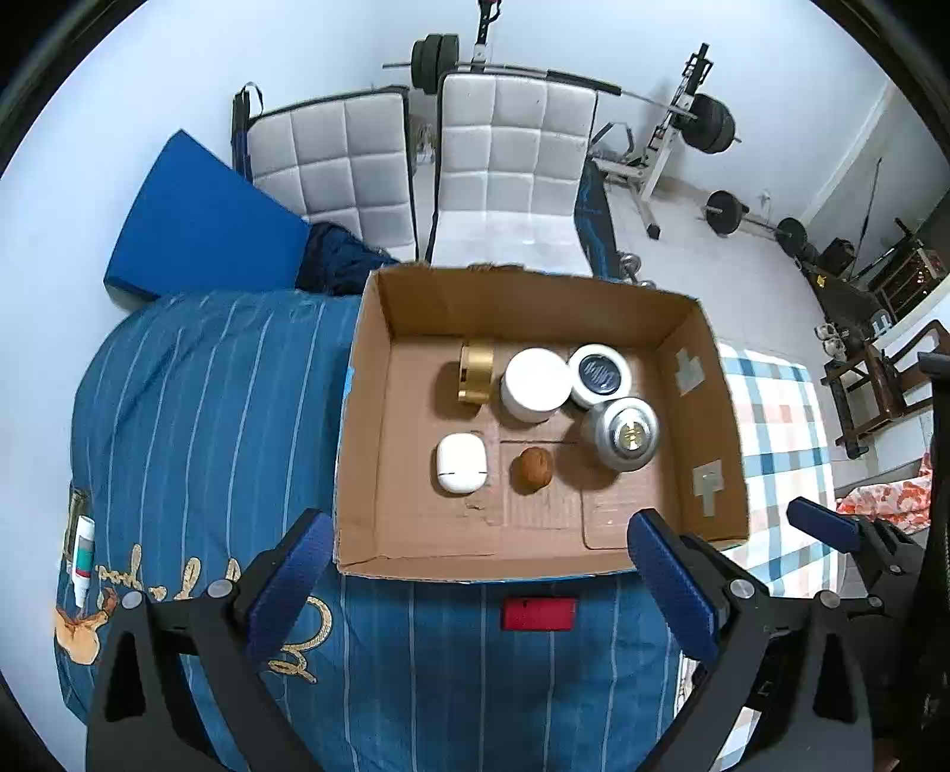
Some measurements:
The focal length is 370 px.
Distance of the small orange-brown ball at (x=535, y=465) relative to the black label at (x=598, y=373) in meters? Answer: 0.124 m.
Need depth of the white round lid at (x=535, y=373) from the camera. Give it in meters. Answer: 0.362 m.
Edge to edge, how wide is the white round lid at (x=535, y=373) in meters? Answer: 0.067 m.
